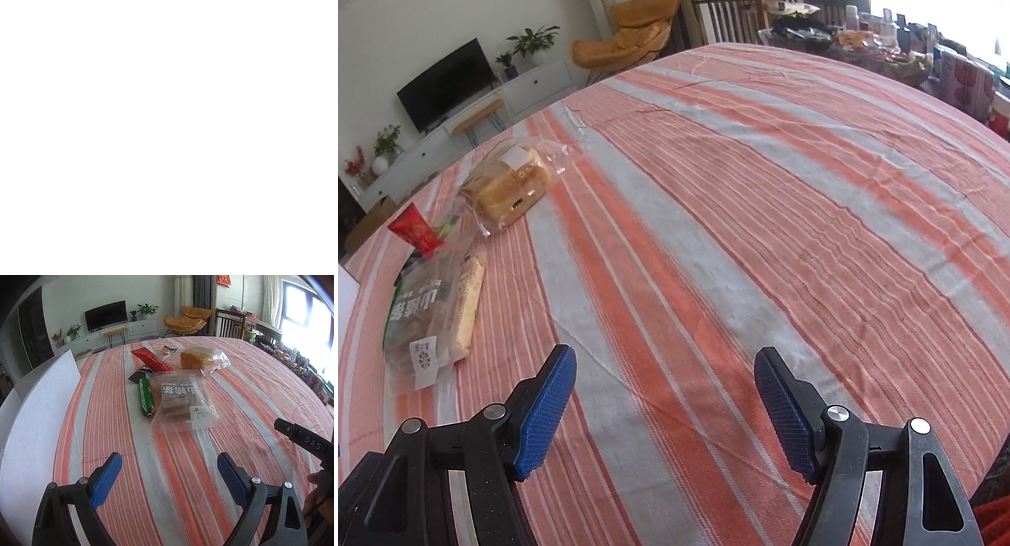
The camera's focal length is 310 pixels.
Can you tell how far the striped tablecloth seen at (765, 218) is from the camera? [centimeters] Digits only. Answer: 18.5
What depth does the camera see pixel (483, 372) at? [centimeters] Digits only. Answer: 15.8
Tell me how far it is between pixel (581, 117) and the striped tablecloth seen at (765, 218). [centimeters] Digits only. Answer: 32.9
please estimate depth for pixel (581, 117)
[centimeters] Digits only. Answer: 38.3
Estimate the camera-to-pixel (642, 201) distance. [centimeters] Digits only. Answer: 22.3
